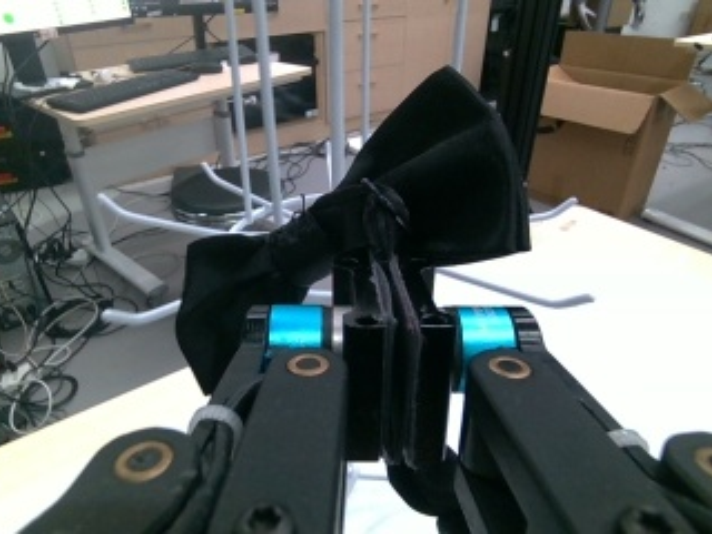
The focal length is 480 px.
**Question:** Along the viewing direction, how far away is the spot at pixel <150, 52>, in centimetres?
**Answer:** The camera is 215.2 centimetres from the spot at pixel <150, 52>.

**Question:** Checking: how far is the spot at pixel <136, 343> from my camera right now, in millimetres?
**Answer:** 1445 millimetres.

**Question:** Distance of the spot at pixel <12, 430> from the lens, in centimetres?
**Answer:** The camera is 113.6 centimetres from the spot at pixel <12, 430>.

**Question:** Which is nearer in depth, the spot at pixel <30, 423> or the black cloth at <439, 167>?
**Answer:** The black cloth at <439, 167>.

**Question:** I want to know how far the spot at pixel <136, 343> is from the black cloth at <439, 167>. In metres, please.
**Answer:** 1.533 metres or so.

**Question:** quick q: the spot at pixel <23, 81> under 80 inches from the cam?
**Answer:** yes

